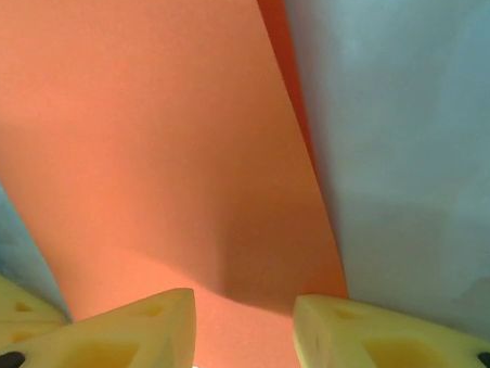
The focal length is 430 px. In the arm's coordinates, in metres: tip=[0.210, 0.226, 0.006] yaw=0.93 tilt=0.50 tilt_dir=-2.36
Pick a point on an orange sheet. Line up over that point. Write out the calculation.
Orange sheet: pixel (88, 16)
Going straight down, the gripper lands at: (255, 306)
Error right in the image ≈ -0.036 m
Error up in the image ≈ 0.059 m
Image right, in the arm's axes = (cos(yaw), sin(yaw)) = (cos(0.93), sin(0.93)) = (0.598, 0.802)
Image up, in the arm's axes = (-sin(yaw), cos(yaw)) = (-0.802, 0.598)
Move = error right × image right + error up × image up = -0.036 × (0.598, 0.802) + 0.059 × (-0.802, 0.598) = (-0.069, 0.006) m
Goal = tip + move = (0.210, 0.226) + (-0.069, 0.006) = (0.141, 0.232) m
Distance to move = √((-0.069)² + 0.006²) = 0.069 m
Lined up before the move (within 0.02 m)? 0.069 ≥ 0.02, so no
